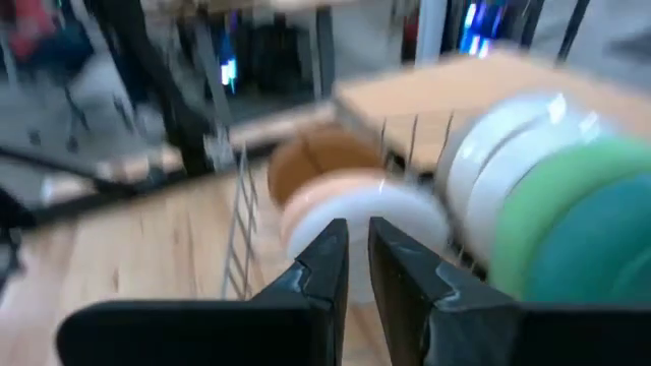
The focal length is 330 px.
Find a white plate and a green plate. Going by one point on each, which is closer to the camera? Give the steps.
White plate: at (410, 208), depth ~ 35.6 cm
Green plate: at (588, 166), depth ~ 30.3 cm
Depths: 30.3 < 35.6
Answer: green plate
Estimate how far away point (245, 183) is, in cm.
71.4
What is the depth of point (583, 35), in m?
2.643
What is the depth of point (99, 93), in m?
2.931
